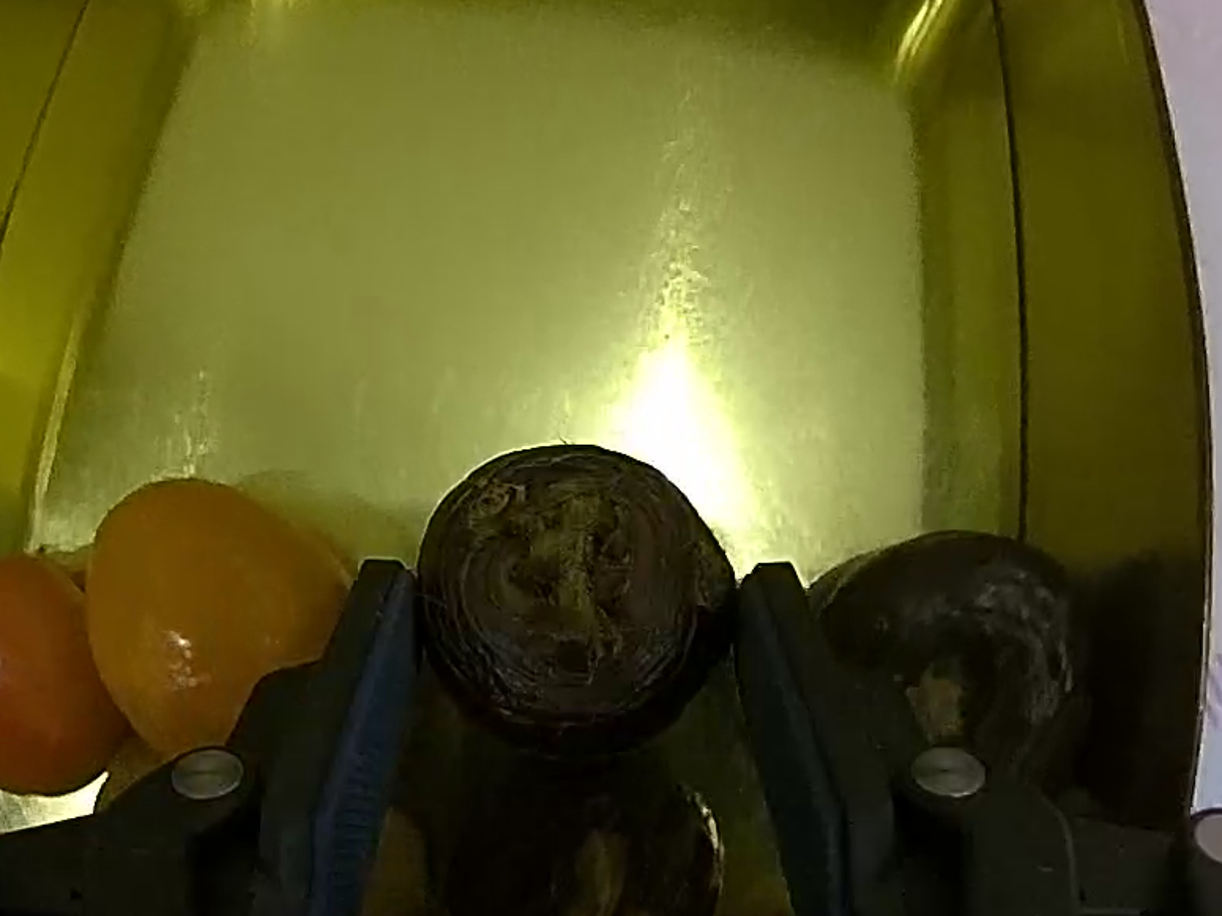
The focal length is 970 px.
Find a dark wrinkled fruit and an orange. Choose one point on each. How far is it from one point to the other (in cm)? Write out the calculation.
Dark wrinkled fruit: pixel (571, 580), depth ≈ 10.8 cm
Orange: pixel (204, 595), depth ≈ 10.7 cm
Gap across the image ≈ 4.4 cm
Depth gap = 10.8 − 10.7 = 0.1 cm
Straight-line distance = √(gap across the image² + depth gap²) = √(4.4² + 0.1²) = 4.4 cm
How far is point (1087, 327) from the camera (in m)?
0.131
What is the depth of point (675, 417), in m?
0.146
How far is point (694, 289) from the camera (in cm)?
15.2
